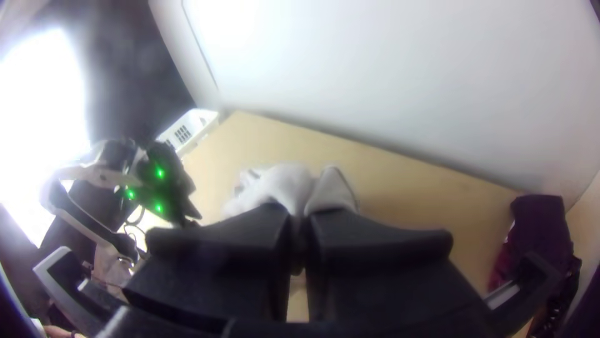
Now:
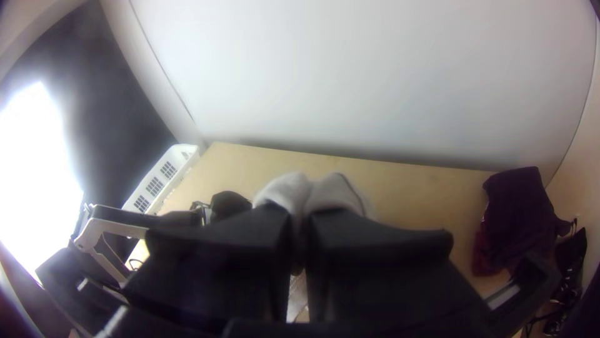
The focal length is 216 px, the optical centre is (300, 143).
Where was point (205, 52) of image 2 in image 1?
[240, 16]
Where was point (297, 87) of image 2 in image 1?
[335, 65]
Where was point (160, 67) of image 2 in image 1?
[189, 28]
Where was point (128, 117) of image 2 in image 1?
[148, 76]
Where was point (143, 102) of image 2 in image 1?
[166, 63]
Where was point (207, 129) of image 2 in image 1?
[230, 97]
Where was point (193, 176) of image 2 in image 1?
[208, 143]
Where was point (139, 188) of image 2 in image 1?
hidden
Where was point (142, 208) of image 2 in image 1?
hidden
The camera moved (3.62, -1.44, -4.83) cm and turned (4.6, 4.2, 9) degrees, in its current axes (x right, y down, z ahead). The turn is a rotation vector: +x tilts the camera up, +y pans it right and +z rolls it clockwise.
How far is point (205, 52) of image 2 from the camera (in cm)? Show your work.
Same point in image 1: (240, 16)
Lens distortion: too large to triangulate
Depth by eye ≈ 76.6 cm
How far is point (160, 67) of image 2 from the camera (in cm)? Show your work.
Same point in image 1: (189, 28)
Lens distortion: too large to triangulate
Depth by eye ≈ 100.3 cm
